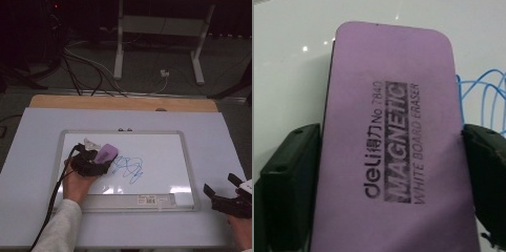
1. Tell me the distance from the viewpoint to the point at [281, 246]. Roughly is fine.
around 3in
2. Estimate depth: the purple eraser near [391, 167]. Roughly is fine.
around 3in
3. In this image, which is closer: the point at [275, 18] or the point at [310, 204]?
the point at [310, 204]
4. Guess how far the point at [426, 132] is from the lens. Roughly is fine.
around 4in
5. Estimate the camera's range to the point at [383, 5]. Roughly is fine.
around 7in
6. Length of the straight line joining the point at [383, 5] and the purple eraser near [391, 167]? Roughly is fine.
around 5in
